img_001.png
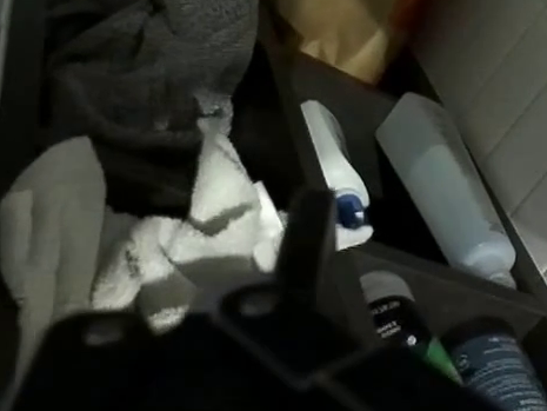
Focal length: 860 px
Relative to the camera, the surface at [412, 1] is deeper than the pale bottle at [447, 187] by 4.3 in.
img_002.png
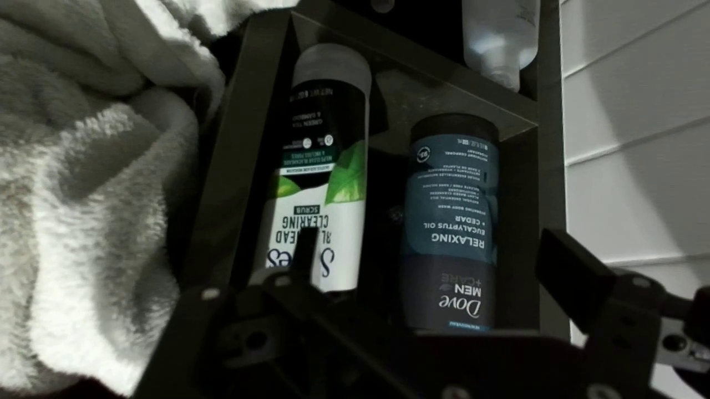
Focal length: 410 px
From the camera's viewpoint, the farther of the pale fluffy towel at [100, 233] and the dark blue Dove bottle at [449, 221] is the dark blue Dove bottle.
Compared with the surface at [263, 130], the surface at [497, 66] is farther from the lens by 3.3 in.
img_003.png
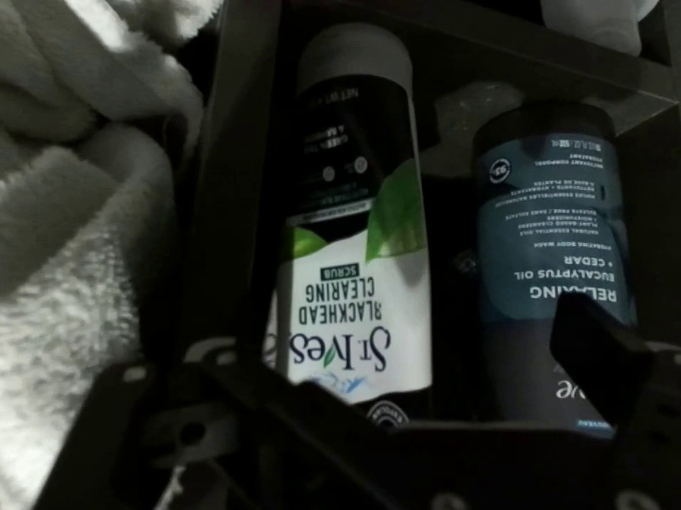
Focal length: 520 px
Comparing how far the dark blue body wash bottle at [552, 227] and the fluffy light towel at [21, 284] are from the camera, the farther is the dark blue body wash bottle.
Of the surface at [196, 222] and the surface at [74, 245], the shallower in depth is the surface at [74, 245].
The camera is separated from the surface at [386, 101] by 7.4 in.
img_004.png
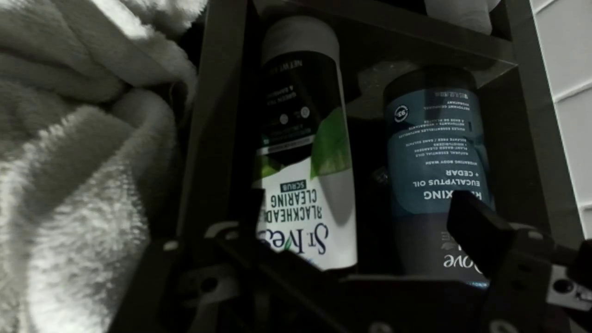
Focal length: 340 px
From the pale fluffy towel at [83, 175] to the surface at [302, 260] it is 3.3 in.
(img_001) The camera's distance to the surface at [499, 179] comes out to 30.3 in.
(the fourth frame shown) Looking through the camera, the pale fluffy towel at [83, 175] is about 4.7 in away.
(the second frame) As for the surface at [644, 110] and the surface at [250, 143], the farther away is the surface at [644, 110].
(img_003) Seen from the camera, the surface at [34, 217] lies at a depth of 5.0 in.
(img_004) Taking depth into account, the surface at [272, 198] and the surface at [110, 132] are 3.1 in apart.
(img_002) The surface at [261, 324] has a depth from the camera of 4.4 in.
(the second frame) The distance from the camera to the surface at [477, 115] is 10.7 in.
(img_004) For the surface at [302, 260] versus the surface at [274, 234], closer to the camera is the surface at [302, 260].
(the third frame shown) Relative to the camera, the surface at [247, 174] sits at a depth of 6.4 in.
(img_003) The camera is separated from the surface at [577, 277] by 8.3 in.
